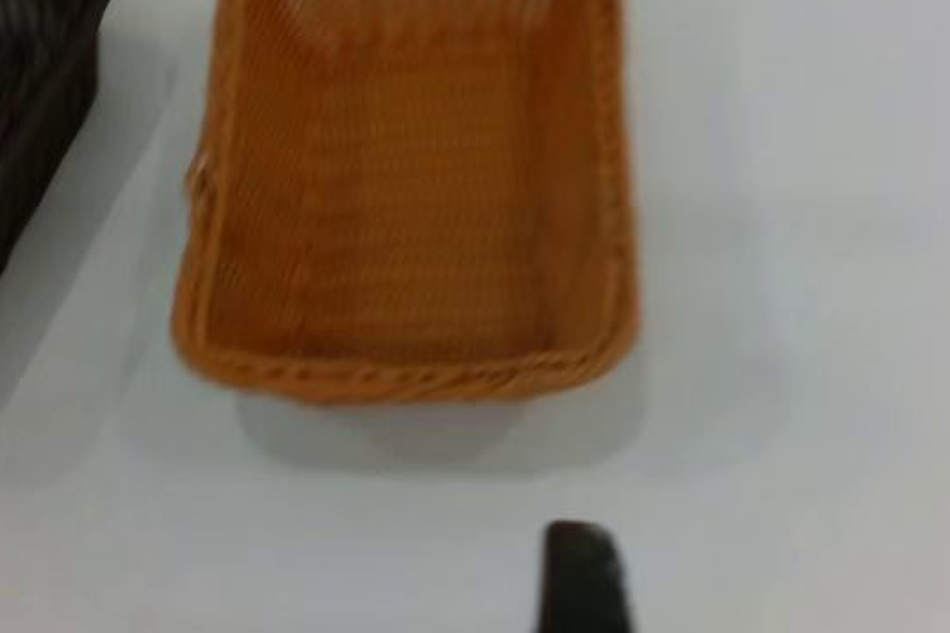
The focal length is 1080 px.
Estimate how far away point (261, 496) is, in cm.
49.7
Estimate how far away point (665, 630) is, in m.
0.447
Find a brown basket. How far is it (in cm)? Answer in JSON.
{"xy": [412, 220], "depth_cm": 55.0}
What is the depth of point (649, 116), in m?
0.558
